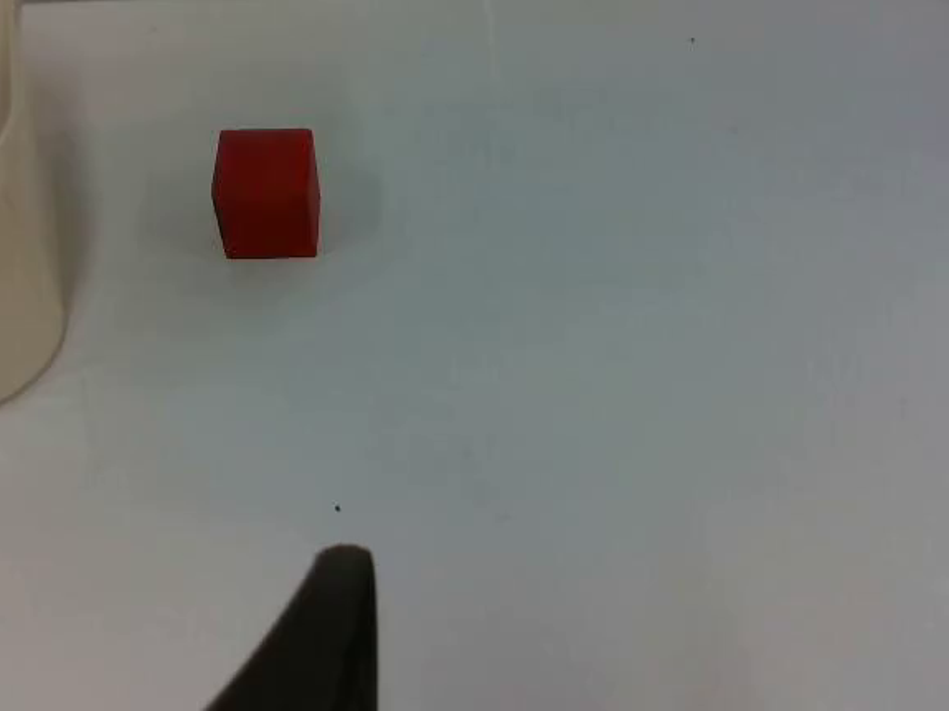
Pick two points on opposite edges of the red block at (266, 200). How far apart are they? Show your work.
True span ≈ 6.3 cm
Edge pixels: (265, 131), (268, 258)
Span in the image = sqrt((268 - 265)^2 + (258 - 131)^2) = 127 px
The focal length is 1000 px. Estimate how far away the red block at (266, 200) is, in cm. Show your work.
Depth = focal length * true span / span in the image = 1000 * 6.3 / 127 = 49.6 cm
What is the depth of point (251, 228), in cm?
49.5
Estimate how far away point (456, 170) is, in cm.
56.9
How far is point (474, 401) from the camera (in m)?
0.455
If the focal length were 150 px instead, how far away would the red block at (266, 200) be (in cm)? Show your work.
Depth = focal length * true span / span in the image = 150 * 6.3 / 127 = 7.4 cm
